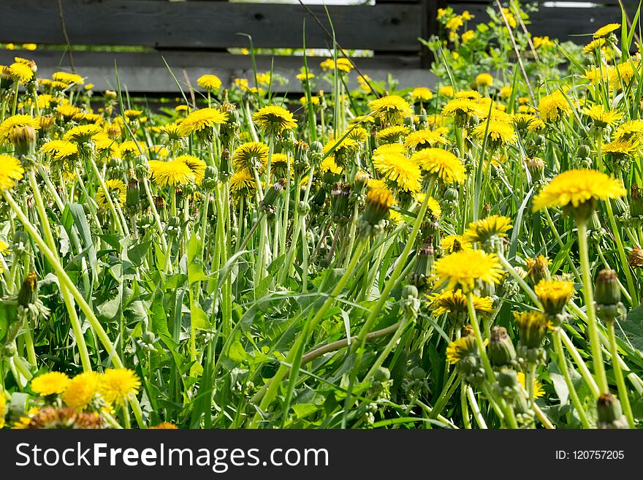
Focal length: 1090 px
I'm wondering how far the unopened flower bud near (500, 348) is from the green stem near (591, 307). [inches] No need to be exact. 2 inches
Determine whether the dandelion bud near (531, 335) is located at a distance greater than 50 inches from the camera. no
Check which of the surface at (269, 266) and the green stem near (591, 307) is farther from the camera. the surface at (269, 266)
What's the distance to the yellow dandelion flower near (578, 189) from the camera position, in inches? No need to be exact. 21 inches
Camera-to-unopened flower bud near (500, 348) range, in inches? No need to be exact. 22 inches
